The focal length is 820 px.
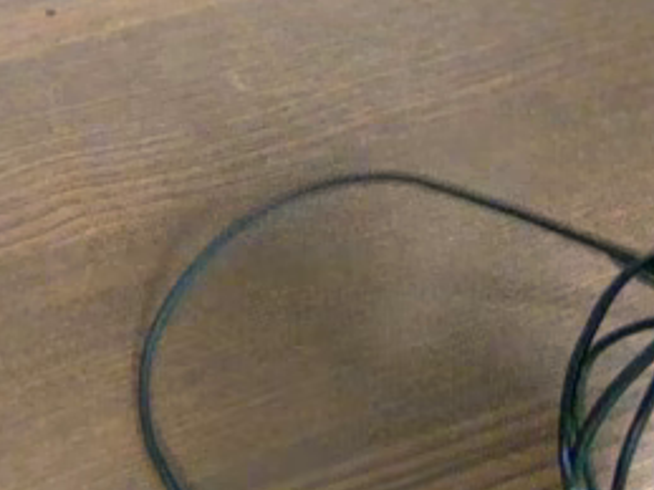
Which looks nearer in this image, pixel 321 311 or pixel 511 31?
pixel 321 311

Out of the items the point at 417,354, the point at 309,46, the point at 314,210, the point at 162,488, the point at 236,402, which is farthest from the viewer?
the point at 309,46

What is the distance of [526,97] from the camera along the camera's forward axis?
0.422 meters

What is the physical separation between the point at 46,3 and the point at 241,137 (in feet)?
0.413

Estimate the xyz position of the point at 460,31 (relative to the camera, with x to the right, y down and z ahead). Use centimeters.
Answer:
(6.7, -10.9, 43.6)

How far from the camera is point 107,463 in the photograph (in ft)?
0.993

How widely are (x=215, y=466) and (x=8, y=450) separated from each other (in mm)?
79

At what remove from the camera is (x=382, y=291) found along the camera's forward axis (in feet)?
1.175

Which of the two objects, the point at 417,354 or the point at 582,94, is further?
the point at 582,94

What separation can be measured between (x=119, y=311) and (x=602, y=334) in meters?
0.204

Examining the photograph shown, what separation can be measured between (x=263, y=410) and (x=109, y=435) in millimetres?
61

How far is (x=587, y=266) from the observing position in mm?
381

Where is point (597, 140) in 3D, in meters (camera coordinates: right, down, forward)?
(0.127, -0.050, 0.416)

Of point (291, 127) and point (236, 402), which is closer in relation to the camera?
point (236, 402)

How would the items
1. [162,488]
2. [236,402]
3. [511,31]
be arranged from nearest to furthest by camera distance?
[162,488] → [236,402] → [511,31]

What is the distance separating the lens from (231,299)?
1.127 feet

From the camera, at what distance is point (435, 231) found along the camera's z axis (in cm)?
37.6

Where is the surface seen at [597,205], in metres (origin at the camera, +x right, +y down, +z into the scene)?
(0.122, -0.018, 0.398)

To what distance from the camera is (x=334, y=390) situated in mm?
333

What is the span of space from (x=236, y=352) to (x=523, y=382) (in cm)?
11.9

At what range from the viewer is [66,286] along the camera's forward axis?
1.091 ft

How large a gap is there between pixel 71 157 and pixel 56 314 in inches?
3.04

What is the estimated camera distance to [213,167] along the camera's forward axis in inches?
14.67
